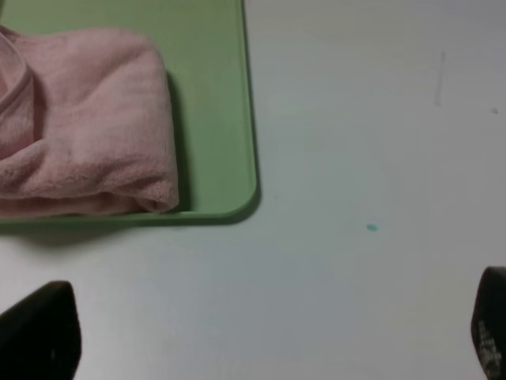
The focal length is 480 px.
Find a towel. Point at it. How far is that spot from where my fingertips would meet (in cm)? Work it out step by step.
Where the fingertips would meet: pixel (270, 310), depth ≈ 12.4 cm
Towel: pixel (87, 131), depth ≈ 37.3 cm
Ahead = object depth - fingertip depth = 37.3 - 12.4 = 24.9 cm
Right of the fingertips ≈ -13.5 cm
Down from the fingertips ≈ -7.8 cm
Total distance = sqrt(ahead^2 + right^2 + down^2) = sqrt(24.9^2 + (-13.5)^2 + (-7.8)^2) = 29.4 cm
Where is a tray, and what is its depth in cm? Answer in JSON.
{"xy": [213, 103], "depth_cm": 47.8}
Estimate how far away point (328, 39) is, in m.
0.543
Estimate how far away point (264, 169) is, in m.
0.443
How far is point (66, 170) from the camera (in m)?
0.347
